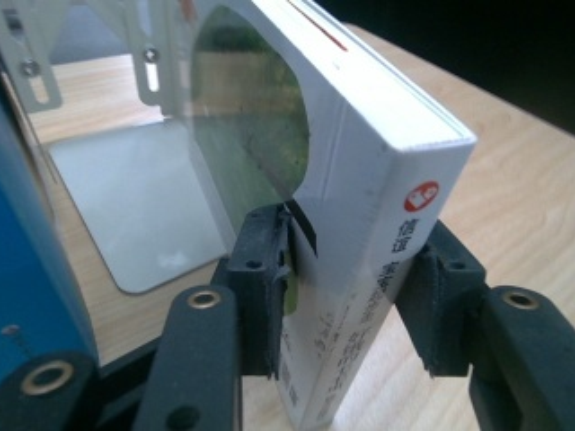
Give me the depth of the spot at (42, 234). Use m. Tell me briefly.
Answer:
The spot at (42, 234) has a depth from the camera of 0.119 metres.
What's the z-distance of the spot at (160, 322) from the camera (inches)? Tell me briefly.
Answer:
The spot at (160, 322) sits 6.7 inches from the camera.
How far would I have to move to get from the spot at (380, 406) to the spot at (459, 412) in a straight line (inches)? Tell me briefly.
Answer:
The estimated distance from the spot at (459, 412) to the spot at (380, 406) is 1.3 inches.
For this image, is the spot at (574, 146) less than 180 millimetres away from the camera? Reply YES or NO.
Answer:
NO.
